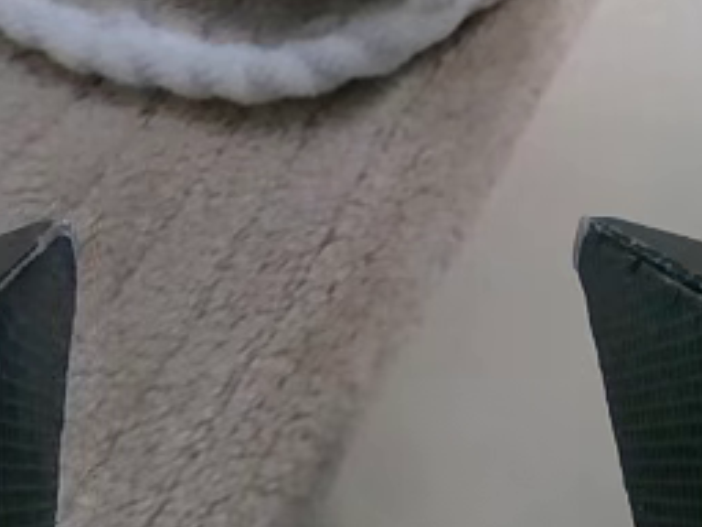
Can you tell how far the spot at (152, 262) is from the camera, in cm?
Roughly 14.6 cm

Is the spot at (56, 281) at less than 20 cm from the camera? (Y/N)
Y

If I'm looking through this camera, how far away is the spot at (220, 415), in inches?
Roughly 5.3 in

